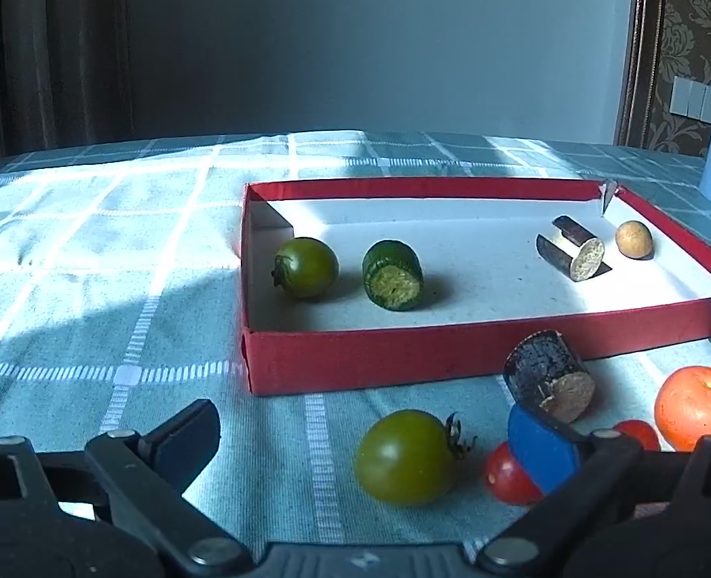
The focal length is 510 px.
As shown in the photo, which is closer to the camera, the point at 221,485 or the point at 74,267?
the point at 221,485

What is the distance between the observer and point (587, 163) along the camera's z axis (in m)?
0.61

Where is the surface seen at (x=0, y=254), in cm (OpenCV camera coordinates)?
(-27.2, -2.5, 31.7)

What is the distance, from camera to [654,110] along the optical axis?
0.96m

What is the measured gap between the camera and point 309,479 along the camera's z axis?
181 millimetres

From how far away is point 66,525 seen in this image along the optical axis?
2.33 inches

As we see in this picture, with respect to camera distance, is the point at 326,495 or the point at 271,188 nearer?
the point at 326,495

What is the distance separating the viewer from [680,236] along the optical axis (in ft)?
1.11

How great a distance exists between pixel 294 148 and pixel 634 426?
48.9 centimetres

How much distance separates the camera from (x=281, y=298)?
0.927ft

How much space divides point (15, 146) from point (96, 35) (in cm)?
41.1

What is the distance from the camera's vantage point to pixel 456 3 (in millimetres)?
1015

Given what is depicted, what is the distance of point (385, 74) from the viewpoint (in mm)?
1122

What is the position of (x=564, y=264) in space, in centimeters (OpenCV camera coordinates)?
(13.9, -1.6, 31.7)

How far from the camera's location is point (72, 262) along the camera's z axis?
0.31 m

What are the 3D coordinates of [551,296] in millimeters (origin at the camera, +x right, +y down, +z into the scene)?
(123, 5, 302)

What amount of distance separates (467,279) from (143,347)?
0.639ft

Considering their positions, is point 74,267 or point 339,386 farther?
point 74,267

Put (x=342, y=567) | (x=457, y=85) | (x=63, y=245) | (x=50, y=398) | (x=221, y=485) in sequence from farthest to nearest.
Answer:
(x=457, y=85), (x=63, y=245), (x=50, y=398), (x=221, y=485), (x=342, y=567)

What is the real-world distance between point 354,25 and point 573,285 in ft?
3.22

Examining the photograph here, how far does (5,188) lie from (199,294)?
0.35 metres

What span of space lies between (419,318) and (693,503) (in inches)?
8.36

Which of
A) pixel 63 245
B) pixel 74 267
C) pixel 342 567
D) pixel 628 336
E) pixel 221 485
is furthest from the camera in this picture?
pixel 63 245
